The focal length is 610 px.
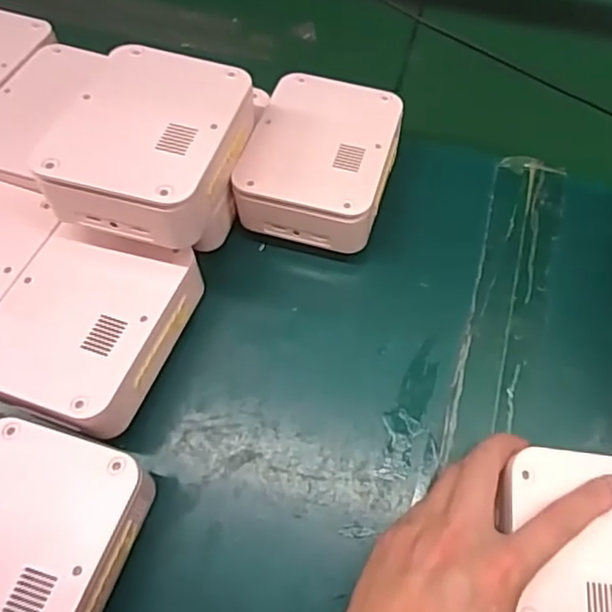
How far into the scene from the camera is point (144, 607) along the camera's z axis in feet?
1.257

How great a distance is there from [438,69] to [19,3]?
0.393 m

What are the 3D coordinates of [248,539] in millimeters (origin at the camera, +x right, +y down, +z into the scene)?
(-33, 140, 392)

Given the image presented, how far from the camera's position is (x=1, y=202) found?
1.467ft

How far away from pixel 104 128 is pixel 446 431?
28.6cm

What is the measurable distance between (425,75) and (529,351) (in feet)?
0.874

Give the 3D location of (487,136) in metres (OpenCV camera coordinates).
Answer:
(0.152, -0.142, 0.485)

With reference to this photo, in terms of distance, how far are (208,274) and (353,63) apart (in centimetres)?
24.6

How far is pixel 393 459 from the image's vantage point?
1.309ft

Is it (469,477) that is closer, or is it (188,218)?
(469,477)

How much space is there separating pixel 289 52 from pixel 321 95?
0.132 metres

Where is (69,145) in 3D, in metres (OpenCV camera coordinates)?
(-0.137, -0.095, 0.365)

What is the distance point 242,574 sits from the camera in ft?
1.265

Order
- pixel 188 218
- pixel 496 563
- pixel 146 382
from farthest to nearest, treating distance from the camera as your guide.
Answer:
pixel 146 382 > pixel 188 218 > pixel 496 563

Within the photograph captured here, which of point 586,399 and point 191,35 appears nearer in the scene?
point 586,399

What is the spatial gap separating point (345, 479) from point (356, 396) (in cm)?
5.2

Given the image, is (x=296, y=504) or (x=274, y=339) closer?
(x=296, y=504)

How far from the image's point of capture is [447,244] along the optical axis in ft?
1.466

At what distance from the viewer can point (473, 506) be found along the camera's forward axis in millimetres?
320

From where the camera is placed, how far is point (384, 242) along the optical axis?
0.451 meters

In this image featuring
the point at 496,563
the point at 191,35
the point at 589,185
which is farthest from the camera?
the point at 191,35

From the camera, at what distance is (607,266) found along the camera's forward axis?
0.425 metres

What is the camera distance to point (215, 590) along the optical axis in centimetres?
38.3
